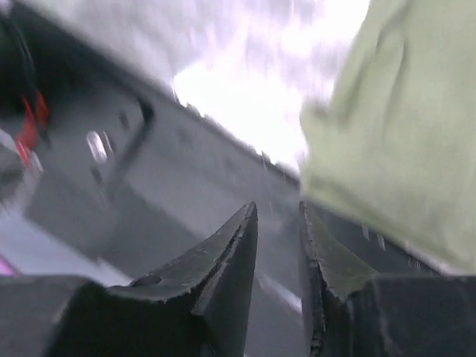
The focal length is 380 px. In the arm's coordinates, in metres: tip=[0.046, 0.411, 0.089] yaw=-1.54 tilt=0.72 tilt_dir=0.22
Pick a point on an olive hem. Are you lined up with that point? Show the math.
Olive hem: at (396, 222)
Where the gripper would land if lowered vertically: (304, 177)
Gap right in the picture: about 0.056 m
Gap up in the picture: about -0.026 m
Picture right, in the arm's axes = (cos(yaw), sin(yaw)) = (cos(-1.54), sin(-1.54)) = (0.031, -1.000)
Picture up, in the arm's axes = (-sin(yaw), cos(yaw)) = (1.000, 0.031)
Move = gap right * picture right + gap up * picture up = 0.056 * (0.031, -1.000) + (-0.026) * (1.000, 0.031) = (-0.024, -0.057) m
New position = tip + move = (0.046, 0.411) + (-0.024, -0.057) = (0.022, 0.354) m
Distance to move = sqrt((-0.024)^2 + (-0.057)^2) = 0.062 m
Lined up (within 0.02 m)? 0.062 >= 0.02, so no
